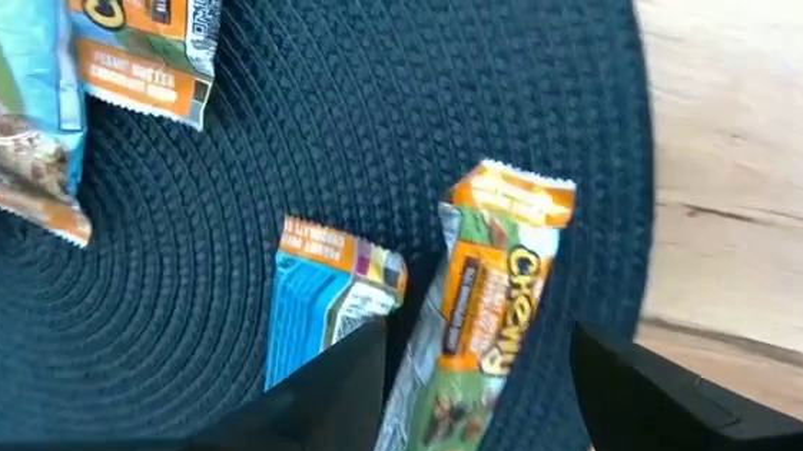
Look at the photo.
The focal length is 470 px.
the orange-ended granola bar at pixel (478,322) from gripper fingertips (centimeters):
0.4
